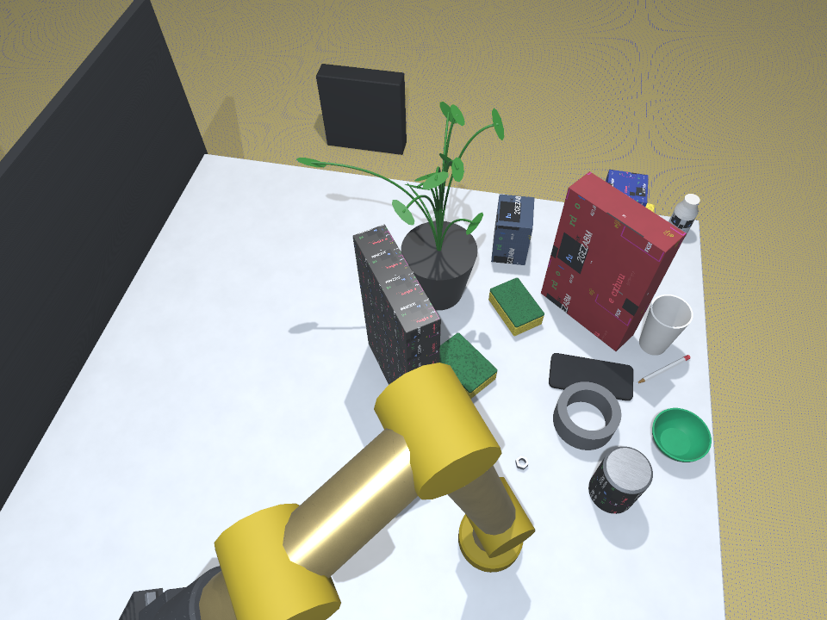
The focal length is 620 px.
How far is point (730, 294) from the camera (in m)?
2.220
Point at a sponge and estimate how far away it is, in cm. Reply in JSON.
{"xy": [467, 364], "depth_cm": 112.7}
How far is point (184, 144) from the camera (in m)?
1.407
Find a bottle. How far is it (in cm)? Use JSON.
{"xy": [685, 213], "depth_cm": 127.2}
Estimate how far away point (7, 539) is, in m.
1.001
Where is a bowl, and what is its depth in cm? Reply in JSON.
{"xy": [681, 435], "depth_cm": 107.7}
